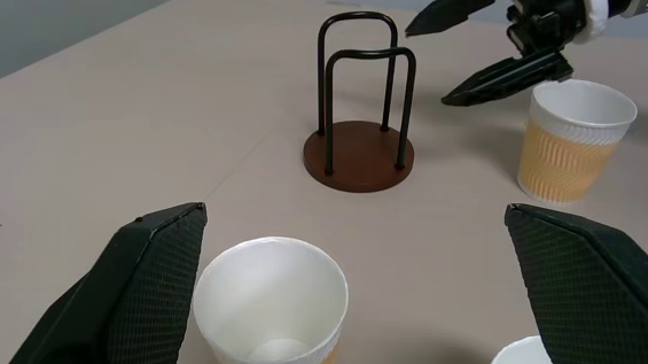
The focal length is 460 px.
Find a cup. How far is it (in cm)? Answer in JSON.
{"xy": [268, 304], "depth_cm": 24.6}
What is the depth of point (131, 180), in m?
0.399
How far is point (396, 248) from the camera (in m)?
0.329
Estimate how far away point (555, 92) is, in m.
0.359
